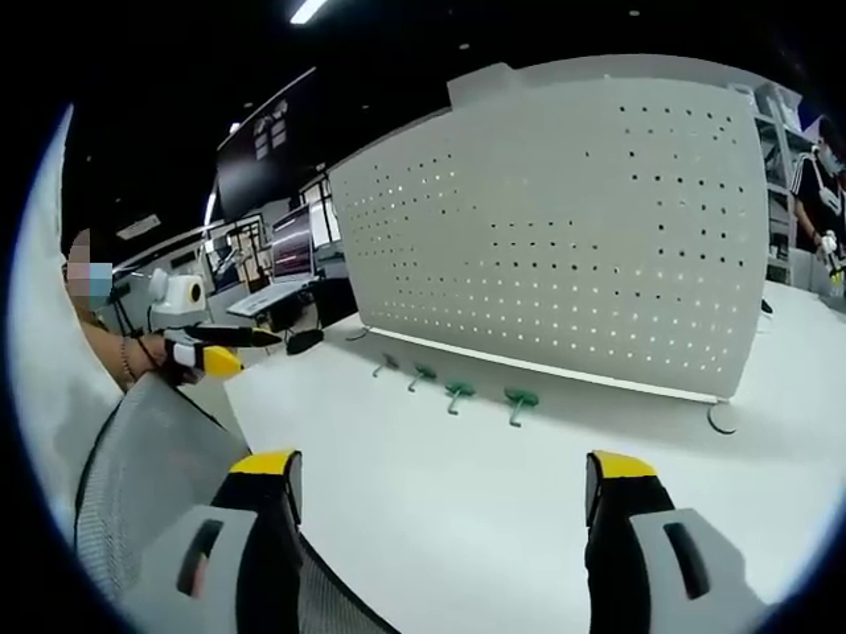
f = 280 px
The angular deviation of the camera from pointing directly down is 70°.
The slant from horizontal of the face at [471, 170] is 90°.
